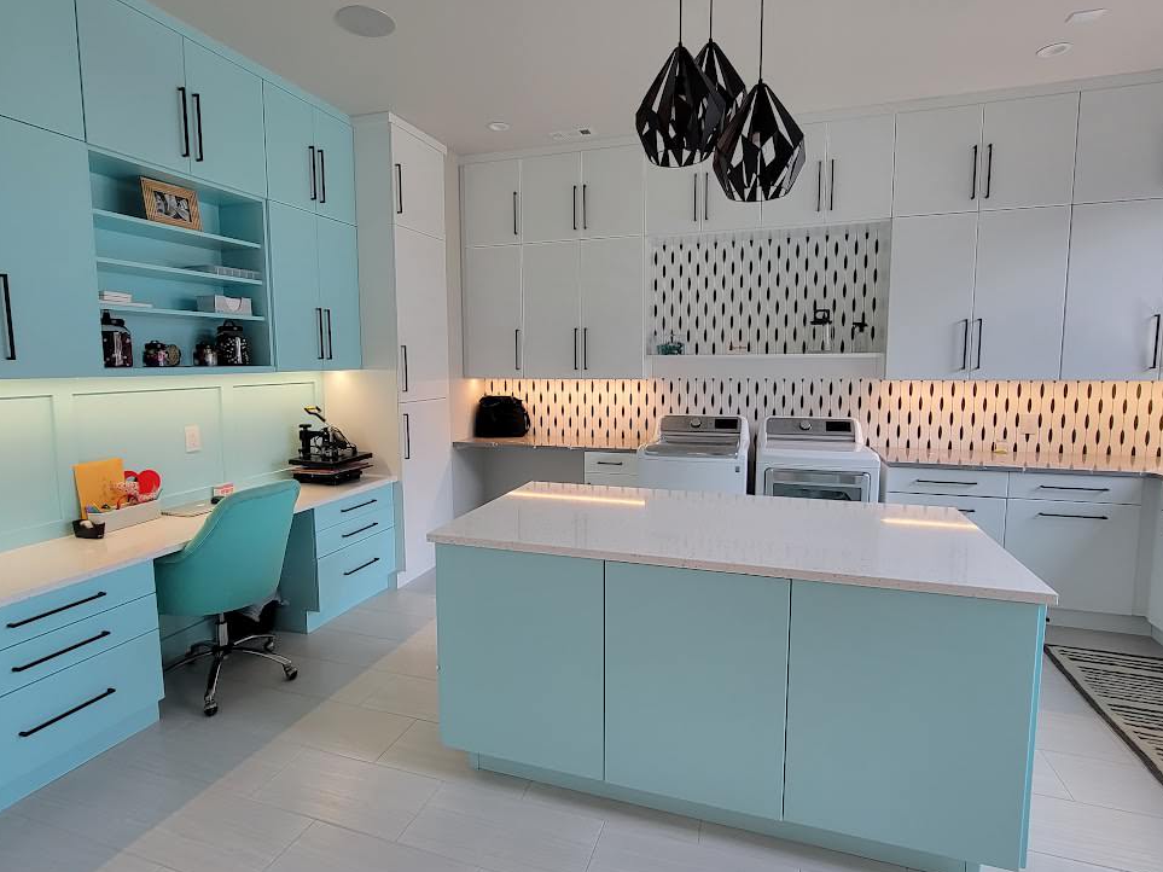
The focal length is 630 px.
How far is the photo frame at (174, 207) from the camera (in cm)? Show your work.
Opposite edges: (141, 178), (201, 228)
Real size ≈ 34.2 cm
Size in pixels = √((201 − 141)² + (228 − 178)²) = 78 px
Depth = focal length × real size ÷ size in pixels = 630 × 34.2 ÷ 78 = 276.2 cm
